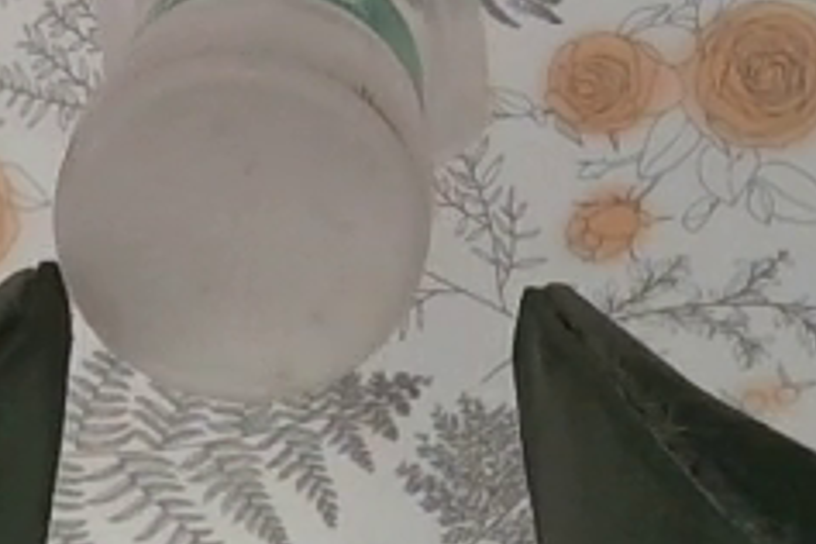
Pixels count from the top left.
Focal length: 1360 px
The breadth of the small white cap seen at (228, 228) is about 4 cm.
